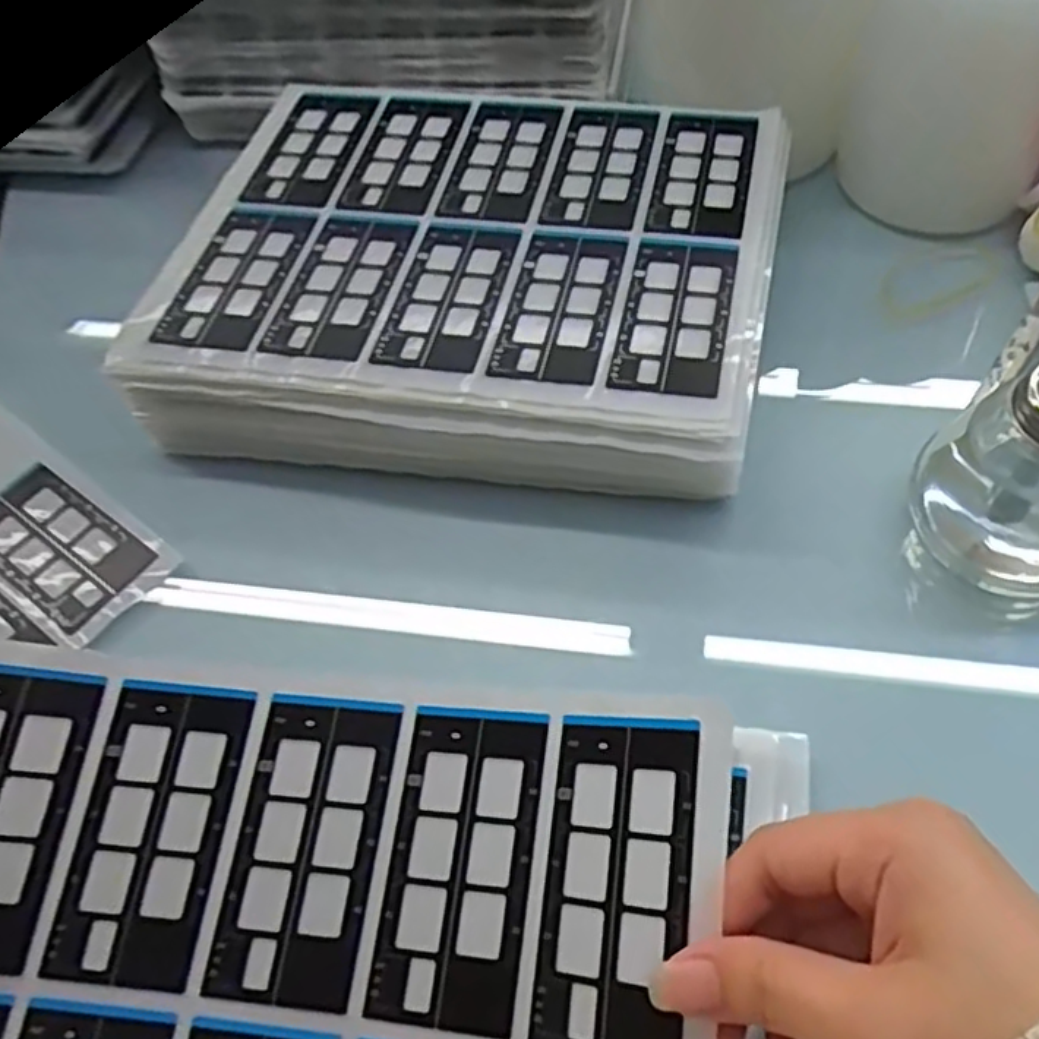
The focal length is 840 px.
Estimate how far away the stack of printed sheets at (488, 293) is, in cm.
42.0
